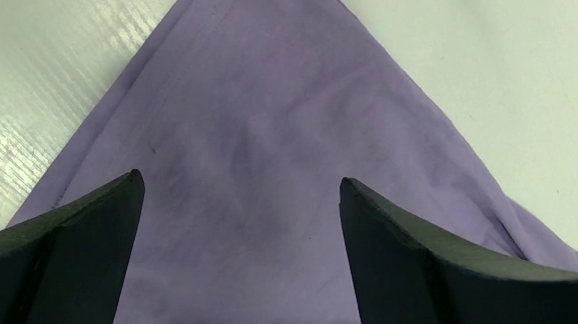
Operator: Check the distance from my fingertips to the lavender cloth @ (260,95).
[1] 5 centimetres
[2] 10 centimetres
Robot: 2
